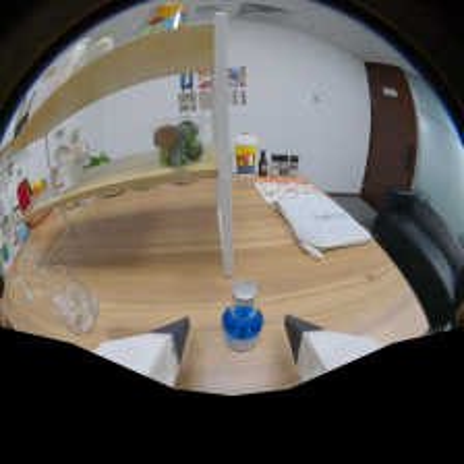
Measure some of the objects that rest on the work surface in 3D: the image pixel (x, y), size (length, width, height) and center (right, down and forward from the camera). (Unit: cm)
- blue liquid bottle: [243, 322]; [3.6, 2.8, 10.1]; [1.0, 8.7, 15.0] cm

